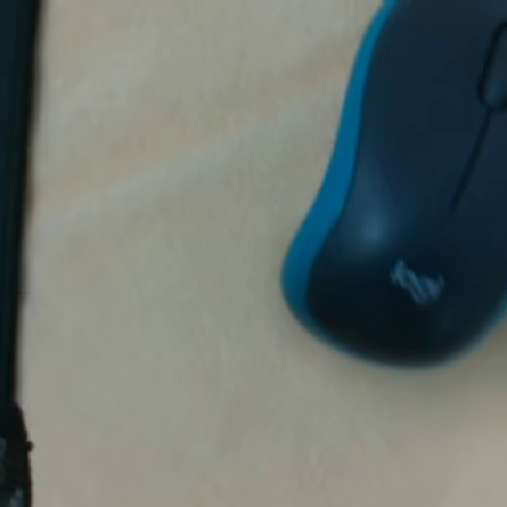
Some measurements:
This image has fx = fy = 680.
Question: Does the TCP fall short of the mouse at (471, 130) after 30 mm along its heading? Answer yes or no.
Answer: Yes

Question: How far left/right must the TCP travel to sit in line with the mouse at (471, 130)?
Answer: Best guess: 39 mm to the right.

